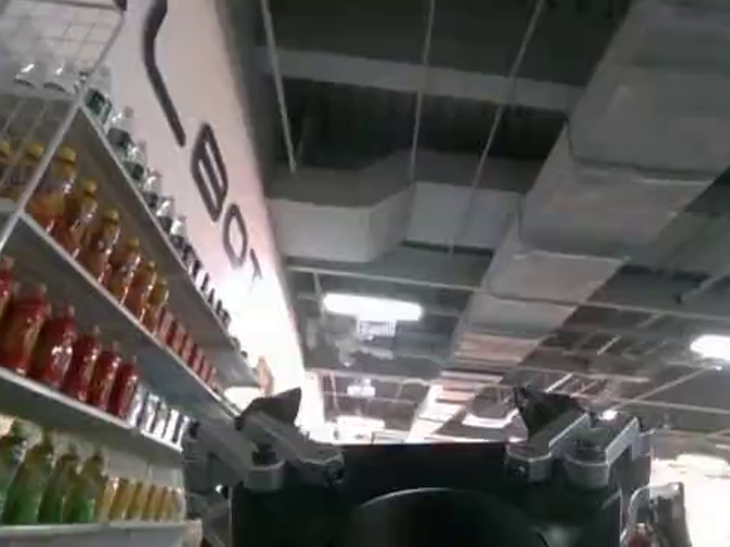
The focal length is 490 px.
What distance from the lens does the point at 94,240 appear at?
0.938 meters

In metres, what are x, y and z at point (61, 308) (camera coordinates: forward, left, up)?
(0.909, 0.548, -0.063)

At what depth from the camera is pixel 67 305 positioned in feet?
3.017

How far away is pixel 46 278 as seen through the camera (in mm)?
839

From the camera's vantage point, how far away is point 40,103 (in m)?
0.810

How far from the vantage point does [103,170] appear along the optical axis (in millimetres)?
934

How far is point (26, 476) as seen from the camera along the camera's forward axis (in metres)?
0.823

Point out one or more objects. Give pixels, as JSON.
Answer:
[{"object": "ceiling", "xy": [576, 179]}]

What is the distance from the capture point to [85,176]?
0.926 m

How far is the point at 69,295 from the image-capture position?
0.896m
